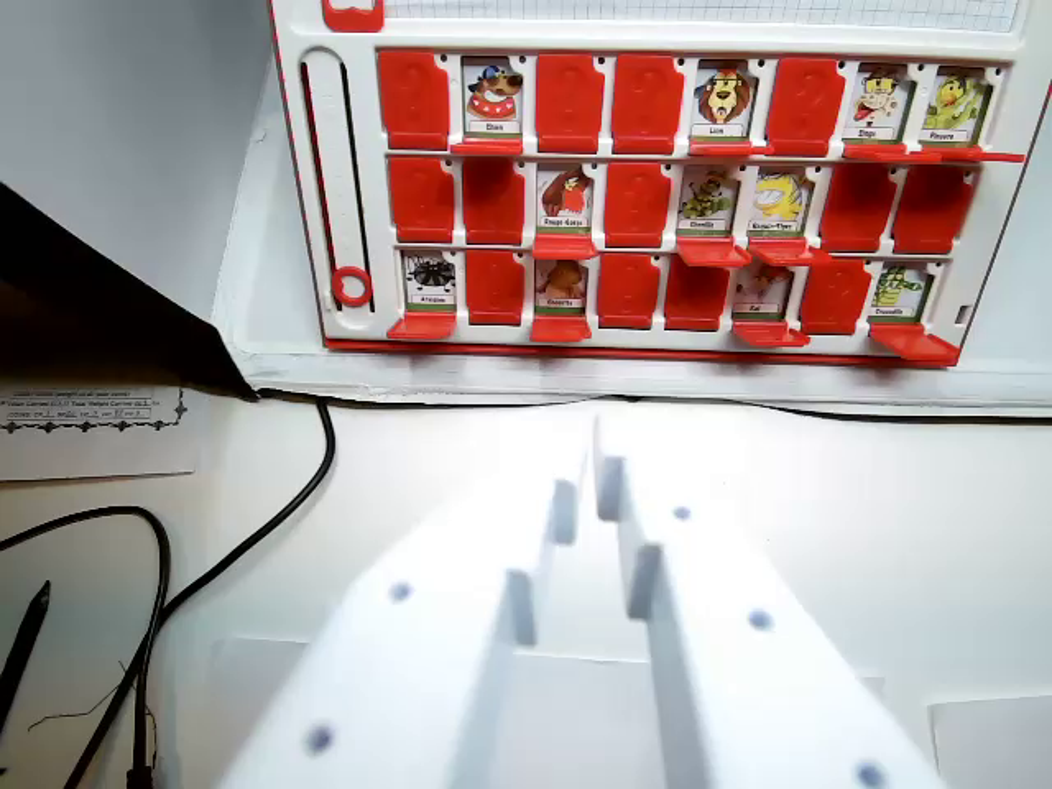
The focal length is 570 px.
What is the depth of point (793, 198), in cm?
25.2
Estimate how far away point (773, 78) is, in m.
0.23
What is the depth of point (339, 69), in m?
0.23
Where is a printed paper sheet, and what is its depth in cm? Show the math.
Position in the image: (91, 428)
Opposite edges: (100, 388), (100, 477)
Apparent size = 477 - 388 = 89 px
Actual size ≈ 4.9 cm
Distance = focal length * actual size / apparent size = 570 * 4.9 / 89 = 31.4 cm
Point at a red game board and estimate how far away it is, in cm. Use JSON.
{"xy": [641, 349], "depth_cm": 28.6}
